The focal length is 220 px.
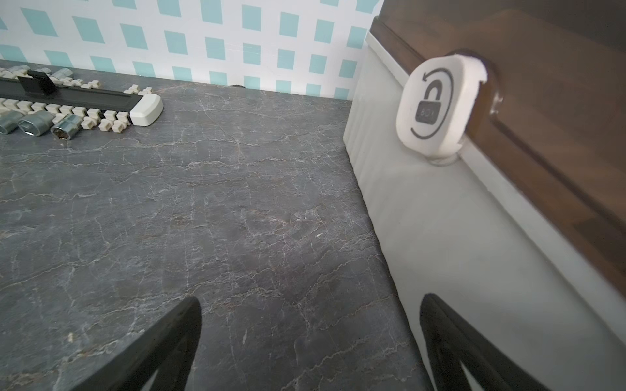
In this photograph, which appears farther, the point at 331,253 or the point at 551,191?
the point at 331,253

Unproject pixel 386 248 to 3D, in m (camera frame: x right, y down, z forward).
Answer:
(0.072, 0.051, 0.201)

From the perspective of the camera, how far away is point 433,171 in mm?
139

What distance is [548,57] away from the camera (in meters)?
0.09

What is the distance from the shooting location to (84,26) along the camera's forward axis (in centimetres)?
33.0

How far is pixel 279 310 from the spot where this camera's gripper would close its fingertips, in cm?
8.5

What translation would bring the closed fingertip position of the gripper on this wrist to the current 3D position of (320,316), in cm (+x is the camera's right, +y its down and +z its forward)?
(0.9, 4.2, 7.6)

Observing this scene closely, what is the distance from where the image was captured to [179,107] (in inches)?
12.28

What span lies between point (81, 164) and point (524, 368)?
1.169 feet

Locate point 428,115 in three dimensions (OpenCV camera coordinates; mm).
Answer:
(71, -41, 128)

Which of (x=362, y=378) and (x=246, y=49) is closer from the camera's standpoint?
(x=362, y=378)

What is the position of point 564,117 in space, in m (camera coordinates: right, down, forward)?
(0.096, -0.025, 0.082)

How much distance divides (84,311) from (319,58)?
0.43 meters

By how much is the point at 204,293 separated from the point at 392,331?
0.489ft

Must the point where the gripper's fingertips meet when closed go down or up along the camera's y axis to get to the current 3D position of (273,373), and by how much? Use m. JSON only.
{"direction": "down", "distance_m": 0.063}

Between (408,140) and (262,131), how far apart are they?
216 mm

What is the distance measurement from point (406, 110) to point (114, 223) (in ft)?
0.82

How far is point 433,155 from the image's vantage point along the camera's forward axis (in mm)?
126

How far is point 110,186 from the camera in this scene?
8.30 inches

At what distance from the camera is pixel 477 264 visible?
4.34 inches

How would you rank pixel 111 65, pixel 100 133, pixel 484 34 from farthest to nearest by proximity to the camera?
pixel 111 65
pixel 100 133
pixel 484 34

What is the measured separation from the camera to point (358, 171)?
0.858ft

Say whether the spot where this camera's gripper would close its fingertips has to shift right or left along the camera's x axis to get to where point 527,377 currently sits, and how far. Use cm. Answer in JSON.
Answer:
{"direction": "right", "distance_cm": 5.7}

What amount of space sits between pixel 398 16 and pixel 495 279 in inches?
7.98

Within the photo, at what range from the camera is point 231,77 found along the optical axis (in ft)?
1.33

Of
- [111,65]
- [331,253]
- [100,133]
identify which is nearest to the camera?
[331,253]
